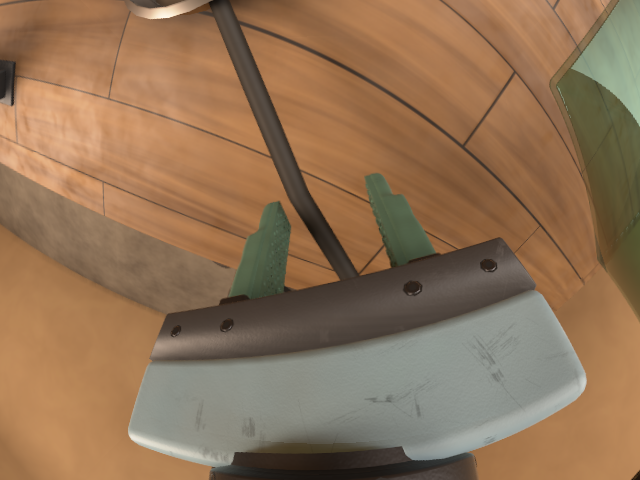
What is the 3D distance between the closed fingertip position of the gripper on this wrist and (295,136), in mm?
73

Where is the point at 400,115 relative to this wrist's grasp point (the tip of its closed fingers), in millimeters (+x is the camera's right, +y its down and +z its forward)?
(59, -74, 27)

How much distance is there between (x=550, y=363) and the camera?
31mm

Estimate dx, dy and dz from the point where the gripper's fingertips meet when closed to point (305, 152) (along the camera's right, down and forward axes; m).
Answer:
(-0.015, -0.047, 0.047)

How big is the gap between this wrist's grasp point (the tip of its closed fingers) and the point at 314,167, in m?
0.067

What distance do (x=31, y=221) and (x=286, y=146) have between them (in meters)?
2.377

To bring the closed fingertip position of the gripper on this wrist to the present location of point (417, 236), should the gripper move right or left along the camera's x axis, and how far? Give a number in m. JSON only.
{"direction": "right", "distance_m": 0.032}

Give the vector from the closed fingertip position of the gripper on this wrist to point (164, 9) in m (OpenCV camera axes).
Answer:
(-0.090, -0.106, -0.067)

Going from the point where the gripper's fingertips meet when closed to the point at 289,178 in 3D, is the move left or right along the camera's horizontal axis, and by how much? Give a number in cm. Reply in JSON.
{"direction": "left", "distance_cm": 1.9}

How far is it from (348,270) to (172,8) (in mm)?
187

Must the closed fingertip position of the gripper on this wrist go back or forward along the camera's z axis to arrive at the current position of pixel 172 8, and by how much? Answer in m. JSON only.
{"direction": "back", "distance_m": 0.066}

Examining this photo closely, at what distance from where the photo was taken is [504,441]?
108.3 centimetres

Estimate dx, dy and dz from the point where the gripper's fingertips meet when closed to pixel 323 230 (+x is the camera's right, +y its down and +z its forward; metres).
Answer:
(-0.001, 0.017, -0.009)

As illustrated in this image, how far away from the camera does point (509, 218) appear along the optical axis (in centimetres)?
24.1

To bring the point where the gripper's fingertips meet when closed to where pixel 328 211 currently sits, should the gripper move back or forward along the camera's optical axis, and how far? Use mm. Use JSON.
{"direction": "forward", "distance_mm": 84}

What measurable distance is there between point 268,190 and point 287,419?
0.649 feet

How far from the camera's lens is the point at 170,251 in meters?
1.279

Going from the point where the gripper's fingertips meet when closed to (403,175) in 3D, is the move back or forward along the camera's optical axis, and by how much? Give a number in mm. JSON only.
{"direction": "forward", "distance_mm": 61}

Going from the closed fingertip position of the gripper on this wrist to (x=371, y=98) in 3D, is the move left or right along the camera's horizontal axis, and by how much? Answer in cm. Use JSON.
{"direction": "right", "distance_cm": 3.5}

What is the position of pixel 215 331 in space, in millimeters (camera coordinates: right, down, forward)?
(-30, 26, 66)
